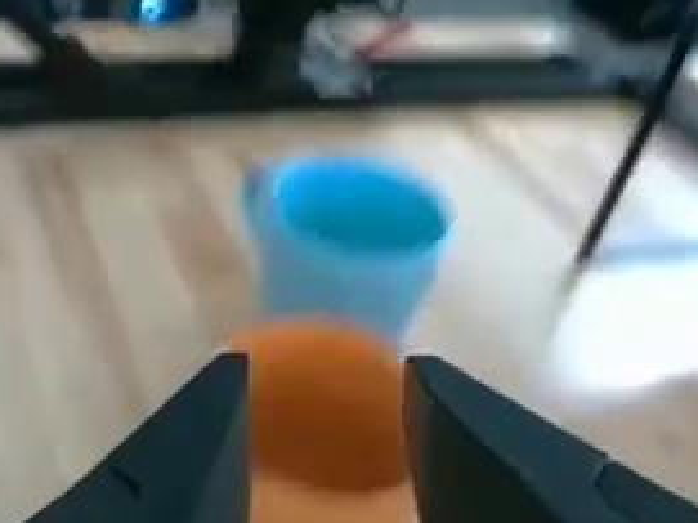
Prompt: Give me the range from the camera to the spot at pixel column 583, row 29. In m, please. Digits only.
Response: 3.635

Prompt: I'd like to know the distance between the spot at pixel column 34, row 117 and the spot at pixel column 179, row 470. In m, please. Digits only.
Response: 0.558

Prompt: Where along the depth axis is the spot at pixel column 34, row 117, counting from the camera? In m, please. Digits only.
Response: 0.573

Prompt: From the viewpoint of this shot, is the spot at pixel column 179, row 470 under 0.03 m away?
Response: nope

